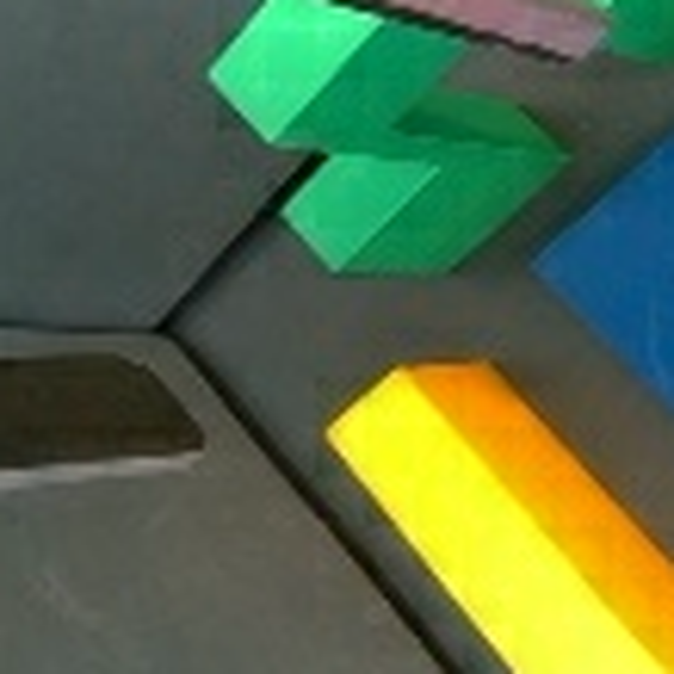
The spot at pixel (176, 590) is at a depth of 0.381 m.
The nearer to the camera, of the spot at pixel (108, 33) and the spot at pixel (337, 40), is the spot at pixel (337, 40).
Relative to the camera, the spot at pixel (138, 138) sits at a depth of 0.394 m.
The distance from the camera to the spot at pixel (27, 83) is 0.385 m.
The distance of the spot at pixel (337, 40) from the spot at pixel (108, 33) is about 0.139 m.
